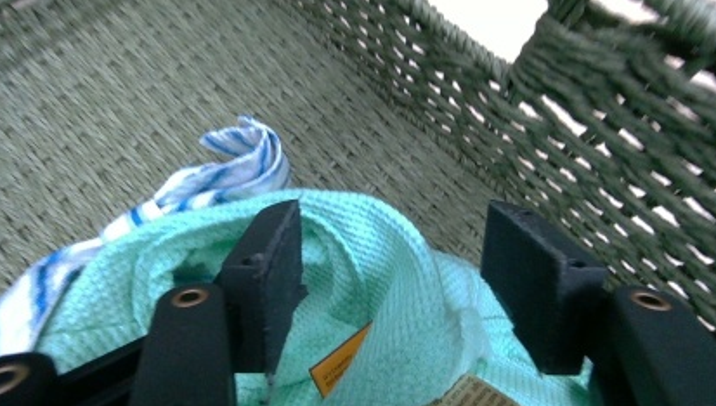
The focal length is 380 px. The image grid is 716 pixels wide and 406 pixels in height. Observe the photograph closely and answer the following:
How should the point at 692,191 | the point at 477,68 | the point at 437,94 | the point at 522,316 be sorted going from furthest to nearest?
the point at 437,94
the point at 477,68
the point at 692,191
the point at 522,316

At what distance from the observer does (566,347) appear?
7.3cm

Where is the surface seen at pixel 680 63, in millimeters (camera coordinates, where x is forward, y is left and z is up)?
(83, -72, 31)

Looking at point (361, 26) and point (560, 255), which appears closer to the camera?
point (560, 255)

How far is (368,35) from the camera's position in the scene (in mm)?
174

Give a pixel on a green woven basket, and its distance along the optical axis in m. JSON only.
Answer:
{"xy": [427, 110], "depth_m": 0.180}

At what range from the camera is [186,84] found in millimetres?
200

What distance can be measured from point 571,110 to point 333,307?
101 millimetres

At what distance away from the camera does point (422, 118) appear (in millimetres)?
188

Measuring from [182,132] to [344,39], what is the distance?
9.5cm

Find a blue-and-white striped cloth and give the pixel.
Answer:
(236, 162)

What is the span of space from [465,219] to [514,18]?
130 mm

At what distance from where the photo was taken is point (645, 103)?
94 millimetres

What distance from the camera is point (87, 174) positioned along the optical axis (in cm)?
18.4

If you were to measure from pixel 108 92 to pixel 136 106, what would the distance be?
0.71 inches

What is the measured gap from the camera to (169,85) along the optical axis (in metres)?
0.200

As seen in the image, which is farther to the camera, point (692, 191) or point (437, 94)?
point (437, 94)

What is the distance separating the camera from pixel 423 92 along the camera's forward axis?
0.171 m

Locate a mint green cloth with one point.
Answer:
[375, 283]

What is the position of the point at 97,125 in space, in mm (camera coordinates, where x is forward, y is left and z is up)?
(192, 133, 39)
